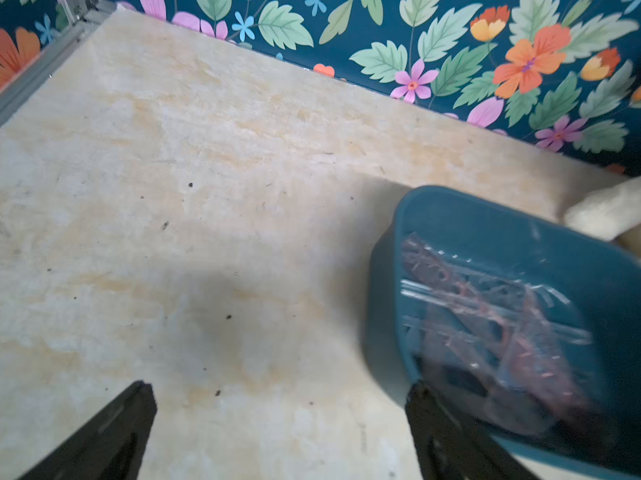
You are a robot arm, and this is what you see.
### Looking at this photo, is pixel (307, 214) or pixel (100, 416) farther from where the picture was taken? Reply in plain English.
Between pixel (307, 214) and pixel (100, 416), the greater distance from the camera belongs to pixel (307, 214).

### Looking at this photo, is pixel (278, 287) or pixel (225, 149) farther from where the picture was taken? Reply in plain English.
Between pixel (278, 287) and pixel (225, 149), the greater distance from the camera belongs to pixel (225, 149).

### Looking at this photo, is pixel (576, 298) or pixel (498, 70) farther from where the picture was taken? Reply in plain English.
Between pixel (576, 298) and pixel (498, 70), the greater distance from the camera belongs to pixel (498, 70).

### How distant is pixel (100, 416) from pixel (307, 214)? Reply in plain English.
The distance from pixel (307, 214) to pixel (100, 416) is 0.217 m.

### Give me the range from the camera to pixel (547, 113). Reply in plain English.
The range from the camera to pixel (547, 113) is 0.439 m.

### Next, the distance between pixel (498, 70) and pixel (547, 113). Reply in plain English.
The actual distance between pixel (498, 70) and pixel (547, 113) is close to 0.109 m.

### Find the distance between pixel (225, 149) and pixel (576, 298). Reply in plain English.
Pixel (225, 149) and pixel (576, 298) are 0.386 m apart.

